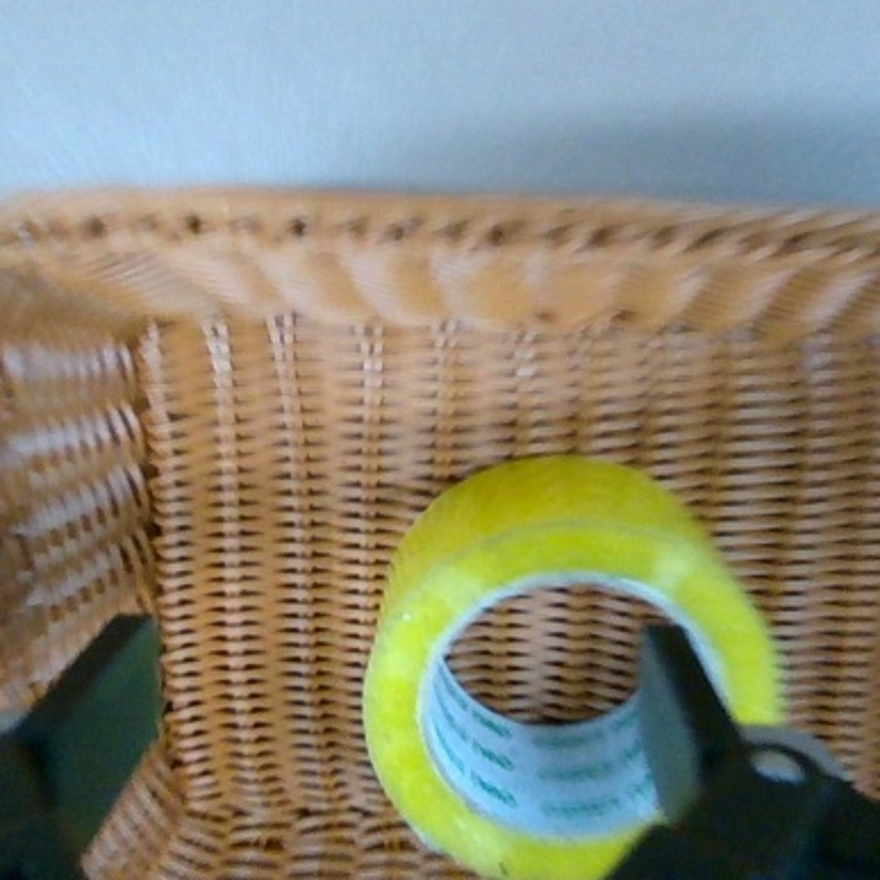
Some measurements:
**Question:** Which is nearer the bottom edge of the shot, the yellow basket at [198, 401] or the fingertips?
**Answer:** the fingertips

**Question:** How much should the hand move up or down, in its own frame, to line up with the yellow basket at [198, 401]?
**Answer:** up: 3.5 cm

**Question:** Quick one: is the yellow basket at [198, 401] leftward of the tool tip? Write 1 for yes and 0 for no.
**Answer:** 1

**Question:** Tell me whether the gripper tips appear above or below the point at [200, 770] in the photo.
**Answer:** above

